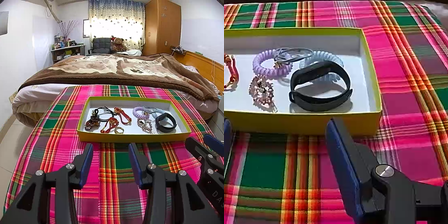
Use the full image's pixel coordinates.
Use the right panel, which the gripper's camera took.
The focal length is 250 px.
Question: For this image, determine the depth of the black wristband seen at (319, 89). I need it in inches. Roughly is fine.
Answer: About 11 in.

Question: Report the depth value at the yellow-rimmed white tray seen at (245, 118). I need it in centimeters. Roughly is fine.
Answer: Somewhere near 22 cm.

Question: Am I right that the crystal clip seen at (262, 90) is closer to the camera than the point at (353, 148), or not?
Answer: No

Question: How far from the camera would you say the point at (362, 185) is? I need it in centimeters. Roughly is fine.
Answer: Estimated at 8 cm.

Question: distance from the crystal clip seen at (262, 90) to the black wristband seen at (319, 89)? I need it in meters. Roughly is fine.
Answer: Just about 0.06 m.

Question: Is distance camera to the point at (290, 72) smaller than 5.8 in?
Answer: No

